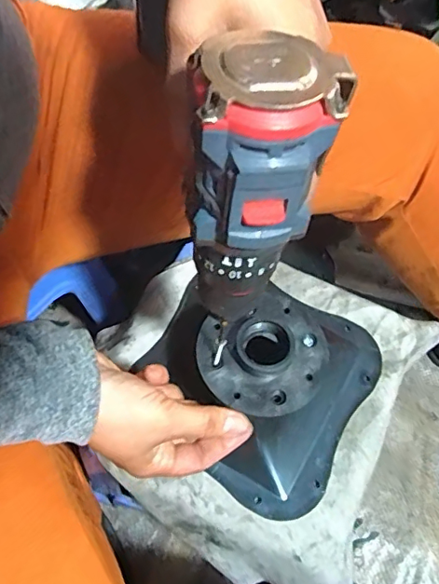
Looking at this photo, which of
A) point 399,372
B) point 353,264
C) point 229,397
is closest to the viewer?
point 229,397

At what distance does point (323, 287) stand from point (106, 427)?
26.3cm

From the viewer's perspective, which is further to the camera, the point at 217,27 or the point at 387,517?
the point at 387,517

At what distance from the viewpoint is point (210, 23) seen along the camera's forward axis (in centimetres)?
23.1

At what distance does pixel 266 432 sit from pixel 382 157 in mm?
238

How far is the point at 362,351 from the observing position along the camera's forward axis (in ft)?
1.50

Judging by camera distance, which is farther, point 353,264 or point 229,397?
point 353,264

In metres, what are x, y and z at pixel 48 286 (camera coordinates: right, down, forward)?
(-0.169, -0.005, 0.519)

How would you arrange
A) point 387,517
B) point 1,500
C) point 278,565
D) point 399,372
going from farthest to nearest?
point 387,517 > point 399,372 > point 278,565 > point 1,500

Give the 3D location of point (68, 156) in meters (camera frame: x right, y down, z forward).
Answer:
(-0.117, -0.105, 0.412)

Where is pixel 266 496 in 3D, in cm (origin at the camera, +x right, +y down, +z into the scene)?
(3.7, 16.1, 40.4)

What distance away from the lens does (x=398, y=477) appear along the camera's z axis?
65.4 cm

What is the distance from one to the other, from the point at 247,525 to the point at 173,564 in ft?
0.96

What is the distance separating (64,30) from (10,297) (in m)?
0.21

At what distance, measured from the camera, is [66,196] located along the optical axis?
42.1 cm

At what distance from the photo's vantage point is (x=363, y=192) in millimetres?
439

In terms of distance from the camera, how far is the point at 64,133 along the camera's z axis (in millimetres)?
408

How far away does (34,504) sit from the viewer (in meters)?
0.30

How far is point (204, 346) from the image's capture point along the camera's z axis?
0.38 m

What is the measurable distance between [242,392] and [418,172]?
0.23 metres

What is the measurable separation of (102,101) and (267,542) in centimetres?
36.0

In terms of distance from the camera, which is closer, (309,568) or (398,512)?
(309,568)

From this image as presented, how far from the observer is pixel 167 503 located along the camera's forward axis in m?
0.41
